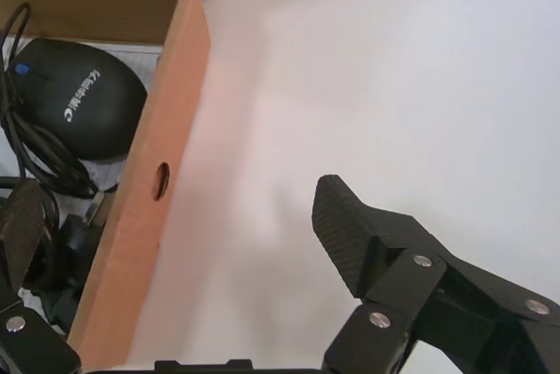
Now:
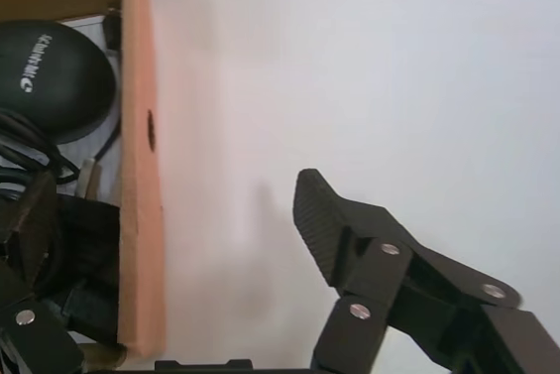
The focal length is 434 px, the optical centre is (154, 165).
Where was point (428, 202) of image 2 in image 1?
[496, 174]
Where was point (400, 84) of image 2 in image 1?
[470, 58]
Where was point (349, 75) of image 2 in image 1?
[416, 51]
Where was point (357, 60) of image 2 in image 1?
[424, 35]
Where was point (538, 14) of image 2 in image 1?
out of view
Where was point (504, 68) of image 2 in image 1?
out of view
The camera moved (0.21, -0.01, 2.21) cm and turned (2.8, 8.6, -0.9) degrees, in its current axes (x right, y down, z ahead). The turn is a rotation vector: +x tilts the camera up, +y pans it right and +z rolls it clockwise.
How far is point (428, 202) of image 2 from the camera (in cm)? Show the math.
Match in image 1: (496, 174)
Lens distortion: small
Without the rotation = (496, 174) rotated by (-2.8, -8.6, 0.9) degrees = (401, 198)
Parallax in x = 401 - 428 = -27 px
Pixels from centre = 401 - 154 = 247 px
Depth = (focal length · move right - pixels from centre · move ahead) / parallax = (434 · 0.21 - 247 · 2.21) / (-27) = (91.14 - 545.87) / (-27) = -454.73 / (-27) = 16.8 cm
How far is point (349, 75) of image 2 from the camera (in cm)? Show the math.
Match in image 1: (416, 51)
Lens distortion: small
Without the rotation = (416, 51) rotated by (-2.8, -8.6, 0.9) degrees = (333, 84)
Parallax in x = 333 - 349 = -16 px
Pixels from centre = 333 - 154 = 179 px
Depth = (focal length · move right - pixels from centre · move ahead) / parallax = (434 · 0.21 - 179 · 2.21) / (-16) = (91.14 - 395.59) / (-16) = -304.45 / (-16) = 19.0 cm
